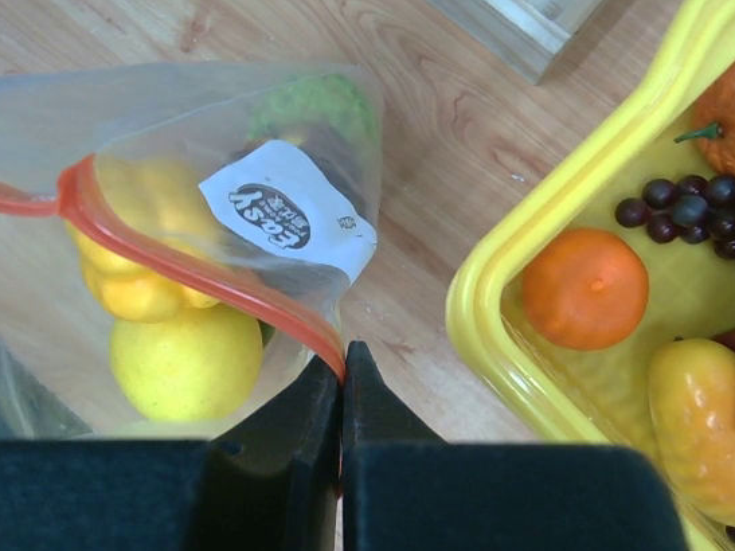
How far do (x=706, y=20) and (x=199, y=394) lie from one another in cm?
24.5

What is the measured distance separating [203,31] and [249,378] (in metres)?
0.27

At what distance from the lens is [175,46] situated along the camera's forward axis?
0.40m

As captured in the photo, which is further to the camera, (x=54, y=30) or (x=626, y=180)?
(x=54, y=30)

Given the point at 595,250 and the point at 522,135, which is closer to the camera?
the point at 595,250

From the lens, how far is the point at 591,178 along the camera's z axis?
0.448 feet

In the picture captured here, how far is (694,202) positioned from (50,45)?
1.569 feet

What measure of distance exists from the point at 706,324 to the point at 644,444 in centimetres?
9.3

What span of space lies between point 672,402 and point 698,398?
15mm

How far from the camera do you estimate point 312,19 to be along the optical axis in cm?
38.8

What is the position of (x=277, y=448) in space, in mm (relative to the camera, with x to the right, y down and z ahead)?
(-13, 25, 75)

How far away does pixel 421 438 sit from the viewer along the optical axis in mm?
79

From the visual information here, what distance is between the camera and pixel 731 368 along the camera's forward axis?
31.2cm

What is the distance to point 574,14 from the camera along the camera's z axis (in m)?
0.32

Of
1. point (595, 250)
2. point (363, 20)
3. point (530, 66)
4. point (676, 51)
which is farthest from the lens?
point (363, 20)

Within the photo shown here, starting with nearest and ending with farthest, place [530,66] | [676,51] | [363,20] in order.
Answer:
1. [676,51]
2. [530,66]
3. [363,20]

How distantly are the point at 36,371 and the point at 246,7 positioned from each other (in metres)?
0.32

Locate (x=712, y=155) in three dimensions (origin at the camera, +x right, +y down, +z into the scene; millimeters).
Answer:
(220, -77, 331)

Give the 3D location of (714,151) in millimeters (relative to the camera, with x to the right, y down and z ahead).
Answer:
(220, -79, 329)

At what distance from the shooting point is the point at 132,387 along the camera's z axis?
25.8 centimetres

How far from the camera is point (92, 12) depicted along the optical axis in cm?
40.3

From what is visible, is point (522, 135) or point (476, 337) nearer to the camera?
point (476, 337)

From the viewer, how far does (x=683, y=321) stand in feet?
1.18
